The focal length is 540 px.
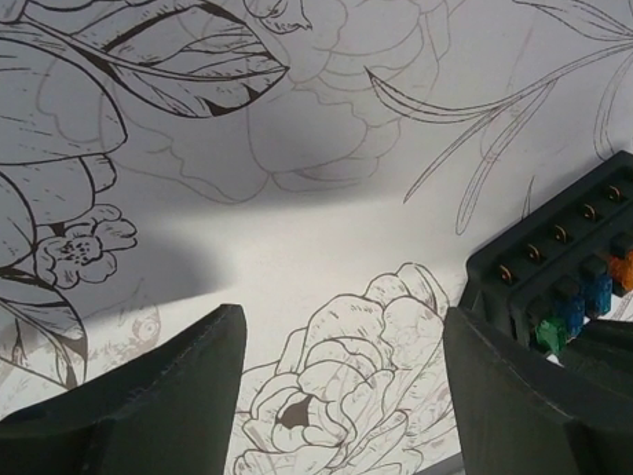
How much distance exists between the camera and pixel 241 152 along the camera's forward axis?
0.147 metres

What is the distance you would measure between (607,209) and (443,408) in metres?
0.117

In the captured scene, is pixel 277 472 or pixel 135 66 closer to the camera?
pixel 135 66

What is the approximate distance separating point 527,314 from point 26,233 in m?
0.166

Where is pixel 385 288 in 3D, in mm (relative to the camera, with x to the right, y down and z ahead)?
(26, 19, 198)

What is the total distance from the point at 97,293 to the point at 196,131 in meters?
0.050

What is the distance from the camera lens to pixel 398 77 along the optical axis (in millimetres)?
160

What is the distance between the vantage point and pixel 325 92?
0.151m

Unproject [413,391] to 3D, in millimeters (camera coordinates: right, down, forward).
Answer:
(43, 69, 236)

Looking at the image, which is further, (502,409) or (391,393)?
(391,393)

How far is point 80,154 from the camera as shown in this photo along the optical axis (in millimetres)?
128

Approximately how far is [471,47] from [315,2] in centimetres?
5.7

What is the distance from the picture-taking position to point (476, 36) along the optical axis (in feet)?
0.548

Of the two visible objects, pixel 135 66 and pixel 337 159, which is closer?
pixel 135 66

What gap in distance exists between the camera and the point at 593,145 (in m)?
0.220

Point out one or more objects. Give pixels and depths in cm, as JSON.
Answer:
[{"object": "fuse box", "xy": [582, 263], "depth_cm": 20.6}]

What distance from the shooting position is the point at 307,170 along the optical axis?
0.159 meters

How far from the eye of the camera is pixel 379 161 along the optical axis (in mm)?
170
